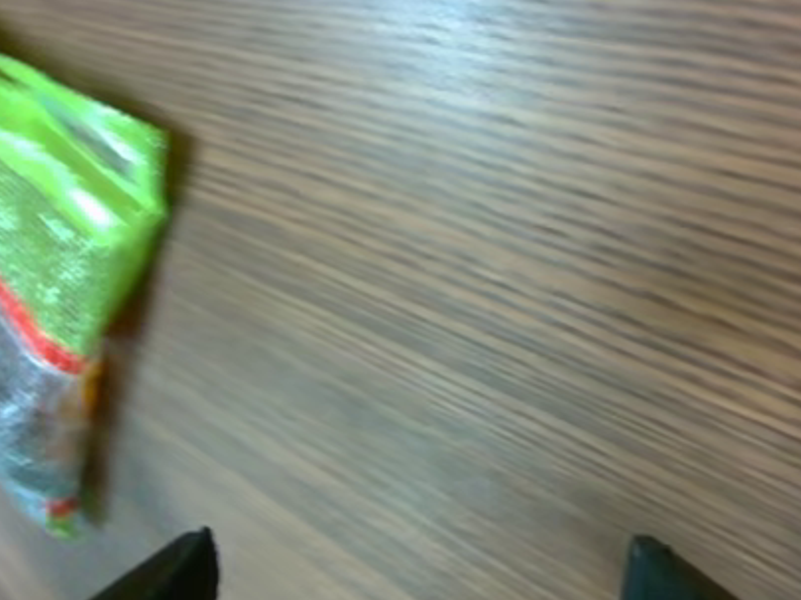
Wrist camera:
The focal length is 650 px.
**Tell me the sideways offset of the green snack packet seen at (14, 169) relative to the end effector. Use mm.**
left 126 mm

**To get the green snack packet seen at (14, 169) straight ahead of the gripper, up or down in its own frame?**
up

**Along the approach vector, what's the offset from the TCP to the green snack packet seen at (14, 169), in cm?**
about 12.6 cm

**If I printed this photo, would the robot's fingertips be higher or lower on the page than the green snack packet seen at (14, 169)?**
lower

